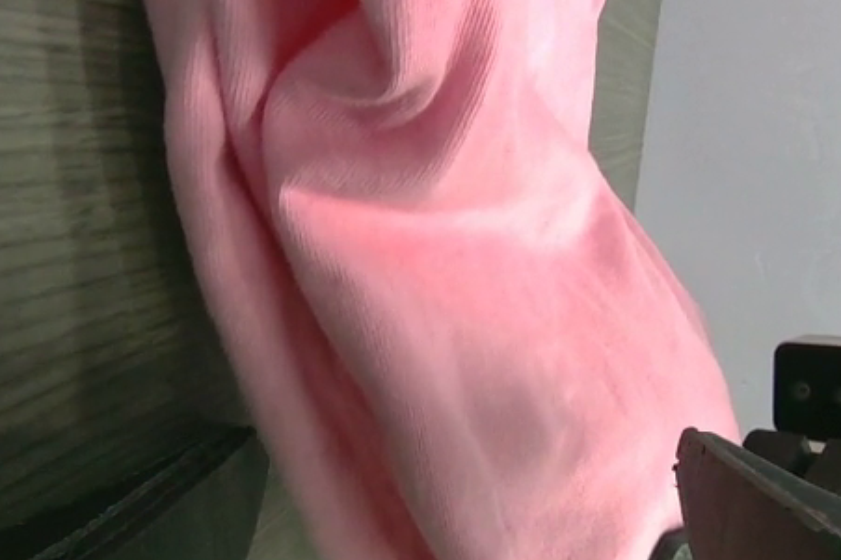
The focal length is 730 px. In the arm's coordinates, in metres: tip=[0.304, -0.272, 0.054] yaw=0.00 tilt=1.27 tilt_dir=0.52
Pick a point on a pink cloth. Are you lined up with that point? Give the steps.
Pink cloth: at (441, 332)
Spot straight below the gripper: (465, 443)
Offset right in the image ≈ -0.009 m
Offset up in the image ≈ 0.027 m
Image right, in the arm's axes = (cos(yaw), sin(yaw)) = (cos(0.00), sin(0.00)) = (1.000, 0.000)
Image up, in the arm's axes = (-sin(yaw), cos(yaw)) = (0.000, 1.000)
Move = offset right × image right + offset up × image up = -0.009 × (1.000, 0.000) + 0.027 × (0.000, 1.000) = (-0.009, 0.027) m
Goal = tip + move = (0.304, -0.272) + (-0.009, 0.027) = (0.295, -0.245) m
Length of the move = √((-0.009)² + 0.027²) = 0.028 m
Lined up (within 0.02 m)? 0.028 ≥ 0.02, so no
